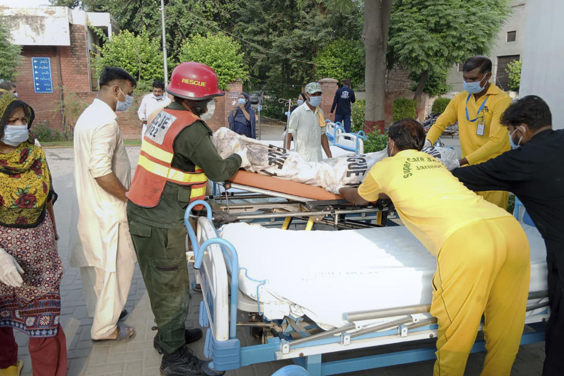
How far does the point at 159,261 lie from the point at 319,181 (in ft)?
4.88

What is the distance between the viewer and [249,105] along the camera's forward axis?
1129cm

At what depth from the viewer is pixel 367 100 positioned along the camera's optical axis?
30.4ft

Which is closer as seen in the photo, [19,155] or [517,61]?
[19,155]

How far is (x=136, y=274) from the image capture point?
5.27 metres

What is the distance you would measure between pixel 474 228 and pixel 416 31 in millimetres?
19951

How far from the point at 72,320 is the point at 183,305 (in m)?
1.65

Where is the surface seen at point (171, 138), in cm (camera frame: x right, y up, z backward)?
(-71, 32, -286)

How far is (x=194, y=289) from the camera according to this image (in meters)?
4.68

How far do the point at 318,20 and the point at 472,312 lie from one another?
23.6 m

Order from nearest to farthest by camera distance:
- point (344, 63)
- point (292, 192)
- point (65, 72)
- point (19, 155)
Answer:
point (19, 155), point (292, 192), point (65, 72), point (344, 63)

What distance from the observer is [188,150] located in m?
2.86

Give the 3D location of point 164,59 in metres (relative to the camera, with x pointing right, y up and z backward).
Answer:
(-5.17, 5.65, -19.60)

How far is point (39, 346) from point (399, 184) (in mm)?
2540

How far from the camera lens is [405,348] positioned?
147 inches

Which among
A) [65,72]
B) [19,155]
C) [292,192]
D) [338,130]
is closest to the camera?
[19,155]

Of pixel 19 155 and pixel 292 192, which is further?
pixel 292 192

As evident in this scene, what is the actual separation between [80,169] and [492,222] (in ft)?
9.82

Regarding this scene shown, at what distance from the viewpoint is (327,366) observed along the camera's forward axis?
2.56 metres

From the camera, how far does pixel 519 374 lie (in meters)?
3.32

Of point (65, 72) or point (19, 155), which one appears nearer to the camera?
point (19, 155)

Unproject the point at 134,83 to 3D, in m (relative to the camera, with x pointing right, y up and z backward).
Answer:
(-1.30, 0.92, -3.93)

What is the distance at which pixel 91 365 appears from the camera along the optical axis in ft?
11.2
